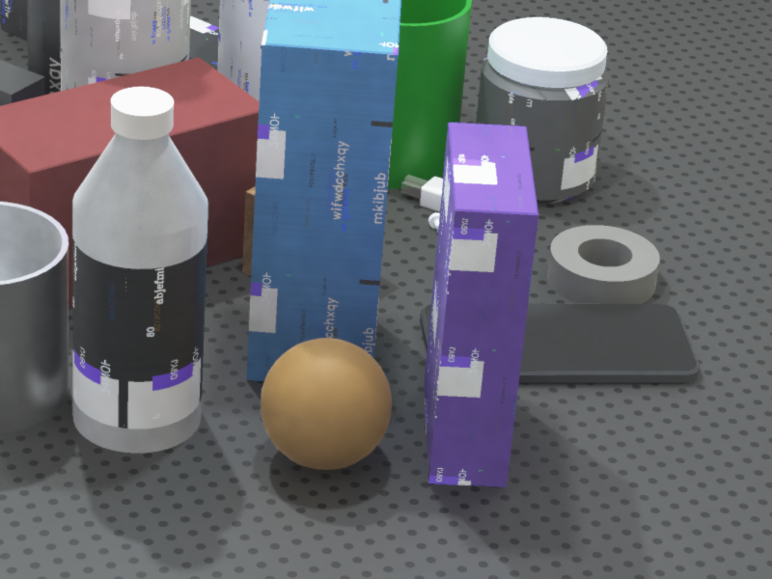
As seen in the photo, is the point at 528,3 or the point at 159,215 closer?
the point at 159,215

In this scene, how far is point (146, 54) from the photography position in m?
1.372

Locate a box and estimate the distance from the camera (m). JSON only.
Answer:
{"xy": [479, 303], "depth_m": 1.148}

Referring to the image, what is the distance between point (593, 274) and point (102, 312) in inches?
12.57

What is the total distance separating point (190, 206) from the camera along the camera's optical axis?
1.156 m

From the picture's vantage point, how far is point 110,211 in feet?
3.754

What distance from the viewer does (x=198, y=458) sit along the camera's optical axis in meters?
1.210

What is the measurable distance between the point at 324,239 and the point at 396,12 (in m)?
0.123

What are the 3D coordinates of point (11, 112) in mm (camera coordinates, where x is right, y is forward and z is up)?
(-208, 1315, 98)

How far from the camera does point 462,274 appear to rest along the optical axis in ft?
3.736

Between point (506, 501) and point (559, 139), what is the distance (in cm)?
31.0

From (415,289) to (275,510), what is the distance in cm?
23.0

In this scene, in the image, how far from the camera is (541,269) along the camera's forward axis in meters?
1.393

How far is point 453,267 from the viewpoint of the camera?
1.137 metres

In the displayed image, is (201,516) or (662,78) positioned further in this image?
(662,78)

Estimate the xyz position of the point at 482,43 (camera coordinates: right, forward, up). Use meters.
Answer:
(0.067, 1.648, 0.171)

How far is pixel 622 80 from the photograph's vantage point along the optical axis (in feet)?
5.297

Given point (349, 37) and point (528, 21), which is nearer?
point (349, 37)
